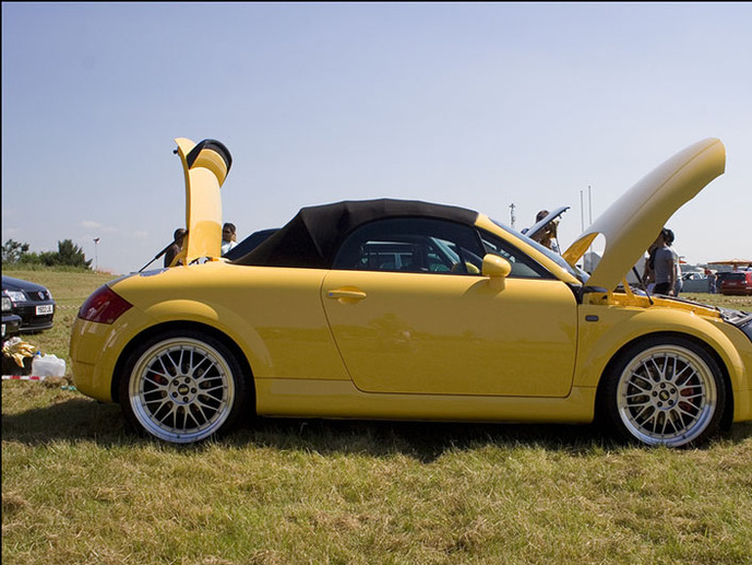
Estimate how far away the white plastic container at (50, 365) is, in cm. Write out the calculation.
Opposite edges: (31, 366), (66, 366)
Physical size ≈ 24.9 cm
Apparent size = 66 - 31 = 35 px
Focal length ≈ 670 px
Distance = focal length * physical size / apparent size = 670 * 24.9 / 35 = 476.7 cm
